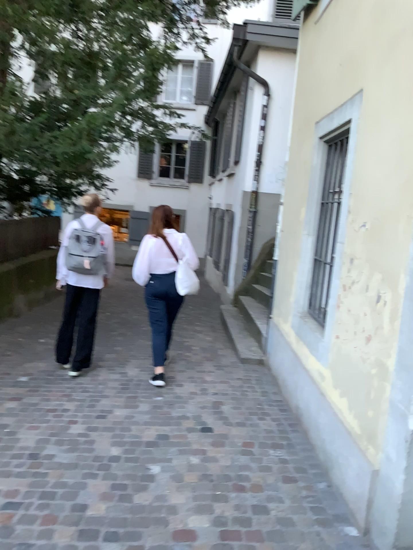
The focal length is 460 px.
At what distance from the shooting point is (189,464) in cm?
277

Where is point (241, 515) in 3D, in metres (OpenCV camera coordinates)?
(0.18, 1.25, 2.31)

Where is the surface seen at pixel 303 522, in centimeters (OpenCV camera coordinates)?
(49, 126, 228)

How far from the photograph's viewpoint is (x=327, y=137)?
3.31 metres

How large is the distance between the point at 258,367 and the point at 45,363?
2156 mm

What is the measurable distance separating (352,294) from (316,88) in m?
2.03

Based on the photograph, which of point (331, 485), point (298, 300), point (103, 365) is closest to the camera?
point (331, 485)

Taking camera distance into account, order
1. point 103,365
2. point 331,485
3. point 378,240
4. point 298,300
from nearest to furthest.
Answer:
1. point 378,240
2. point 331,485
3. point 298,300
4. point 103,365

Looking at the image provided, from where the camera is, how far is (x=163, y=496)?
2.44m

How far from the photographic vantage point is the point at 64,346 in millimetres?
4344

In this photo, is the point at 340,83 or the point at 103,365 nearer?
the point at 340,83

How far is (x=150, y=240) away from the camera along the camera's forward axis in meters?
4.22

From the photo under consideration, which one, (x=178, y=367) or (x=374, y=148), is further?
(x=178, y=367)

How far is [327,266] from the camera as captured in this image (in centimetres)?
323

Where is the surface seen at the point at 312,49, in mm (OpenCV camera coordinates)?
(932, -1930, 4020)

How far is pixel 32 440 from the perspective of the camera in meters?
3.00

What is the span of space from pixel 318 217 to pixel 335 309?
101cm

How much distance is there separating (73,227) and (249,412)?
2.24m

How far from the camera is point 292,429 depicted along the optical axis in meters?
3.29

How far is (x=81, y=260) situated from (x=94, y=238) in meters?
0.25

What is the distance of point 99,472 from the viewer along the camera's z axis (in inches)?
104

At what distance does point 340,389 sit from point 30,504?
1.78m

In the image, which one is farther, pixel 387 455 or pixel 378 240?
pixel 378 240
